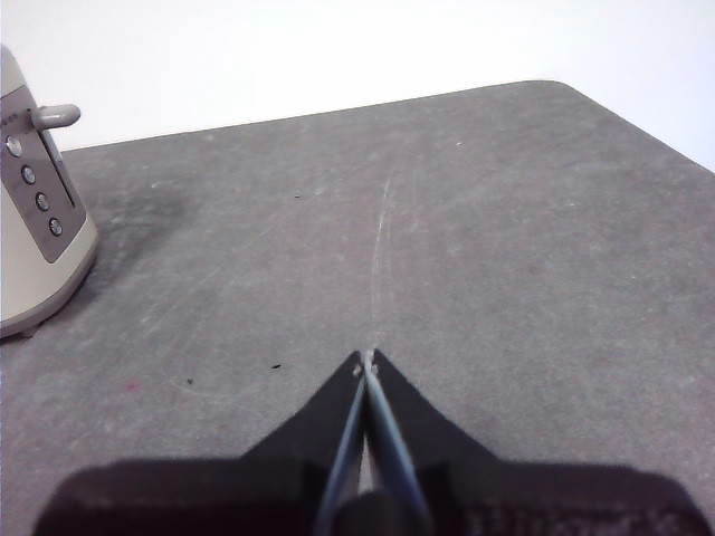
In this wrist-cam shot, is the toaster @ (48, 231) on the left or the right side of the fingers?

left

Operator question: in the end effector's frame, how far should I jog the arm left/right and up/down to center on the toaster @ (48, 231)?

227 millimeters left; 36 millimeters down

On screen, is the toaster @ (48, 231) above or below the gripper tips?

above

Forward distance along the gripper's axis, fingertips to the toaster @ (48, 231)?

243 millimeters

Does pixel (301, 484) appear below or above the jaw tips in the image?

below

